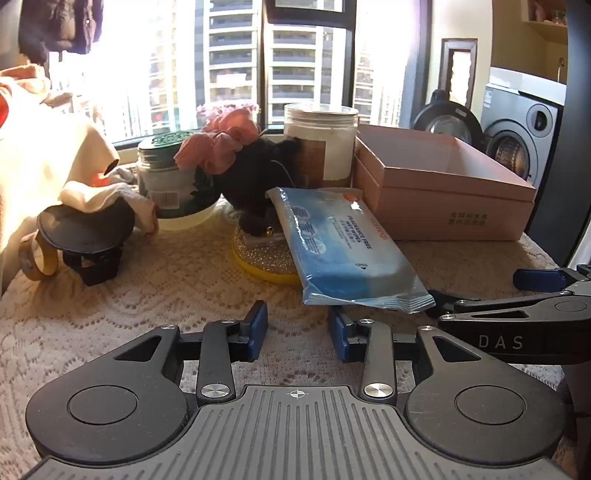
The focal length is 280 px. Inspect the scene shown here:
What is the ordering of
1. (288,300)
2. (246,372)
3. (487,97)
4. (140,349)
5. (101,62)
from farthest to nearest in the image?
(101,62) > (487,97) > (288,300) > (246,372) > (140,349)

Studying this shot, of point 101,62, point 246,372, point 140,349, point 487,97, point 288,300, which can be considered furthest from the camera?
point 101,62

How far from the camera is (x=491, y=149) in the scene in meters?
1.28

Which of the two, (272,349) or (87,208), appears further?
(87,208)

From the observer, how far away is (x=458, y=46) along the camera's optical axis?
1.35 m

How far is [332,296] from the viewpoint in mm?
140

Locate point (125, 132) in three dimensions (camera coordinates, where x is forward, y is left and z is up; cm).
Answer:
(183.1, 143.4, 91.3)

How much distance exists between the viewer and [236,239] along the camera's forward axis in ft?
0.66

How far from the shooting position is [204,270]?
0.19 metres

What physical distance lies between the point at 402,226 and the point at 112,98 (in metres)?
2.43

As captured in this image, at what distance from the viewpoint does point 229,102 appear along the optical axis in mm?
1886

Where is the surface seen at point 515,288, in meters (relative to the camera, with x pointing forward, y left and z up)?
(0.182, -0.188, -0.040)

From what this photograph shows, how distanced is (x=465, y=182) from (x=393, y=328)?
13.9 centimetres

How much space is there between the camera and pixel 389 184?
0.655 feet

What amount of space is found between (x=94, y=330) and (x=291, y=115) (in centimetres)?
23.2

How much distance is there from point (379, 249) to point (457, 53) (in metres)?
2.15

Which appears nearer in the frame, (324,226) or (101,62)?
(324,226)

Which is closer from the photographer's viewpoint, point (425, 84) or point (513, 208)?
point (513, 208)

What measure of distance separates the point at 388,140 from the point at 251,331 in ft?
1.20

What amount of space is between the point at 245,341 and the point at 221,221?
17.3 centimetres

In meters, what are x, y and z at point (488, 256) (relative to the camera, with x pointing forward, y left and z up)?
(0.219, -0.182, -0.014)

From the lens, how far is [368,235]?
0.617 feet

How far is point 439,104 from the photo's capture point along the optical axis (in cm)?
131.3
